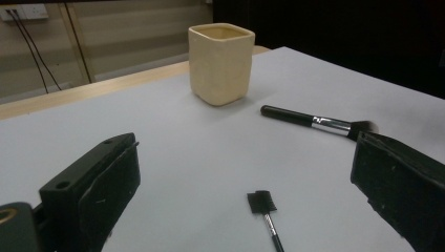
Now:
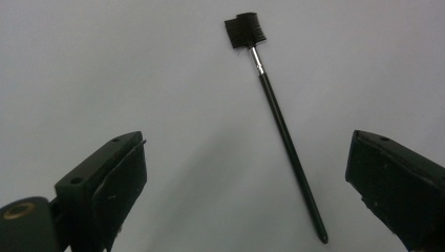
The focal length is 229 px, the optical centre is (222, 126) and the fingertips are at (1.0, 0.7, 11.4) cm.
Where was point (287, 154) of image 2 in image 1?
out of view
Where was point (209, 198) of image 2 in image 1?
out of view
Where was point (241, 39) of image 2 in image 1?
[259, 207]
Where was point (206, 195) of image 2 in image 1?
out of view
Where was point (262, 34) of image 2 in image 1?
[274, 205]
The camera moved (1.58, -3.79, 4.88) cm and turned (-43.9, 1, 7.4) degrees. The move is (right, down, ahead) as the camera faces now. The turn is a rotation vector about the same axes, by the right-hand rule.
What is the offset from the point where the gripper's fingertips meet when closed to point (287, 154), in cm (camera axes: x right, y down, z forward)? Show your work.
Same point in image 1: out of view, so can't triangulate
Estimated depth ≈ 15.3 cm
Right of the camera = (x − centre x) × depth ÷ focal length = (287 − 222) × 15.3 ÷ 229 = 4.3 cm
Down from the camera = (y − centre y) × depth ÷ focal length = (154 − 126) × 15.3 ÷ 229 = 1.9 cm
Offset = (right, down, depth) − fingertips = (4.3, 1.9, 15.3) − (1.0, 0.7, 11.4) = (3.3, 1.2, 3.9) cm
Is that point where the fingertips would close? no
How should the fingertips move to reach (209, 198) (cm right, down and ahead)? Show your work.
Same point in image 1: out of view, so can't triangulate
Estimated depth ≈ 14.8 cm
Right of the camera = (x − centre x) × depth ÷ focal length = (209 − 222) × 14.8 ÷ 229 = -0.8 cm
Down from the camera = (y − centre y) × depth ÷ focal length = (198 − 126) × 14.8 ÷ 229 = 4.7 cm
Offset = (right, down, depth) − fingertips = (-0.8, 4.7, 14.8) − (1.0, 0.7, 11.4) = (-1.8, 4.0, 3.4) cm
Is that point where the fingertips would close? no
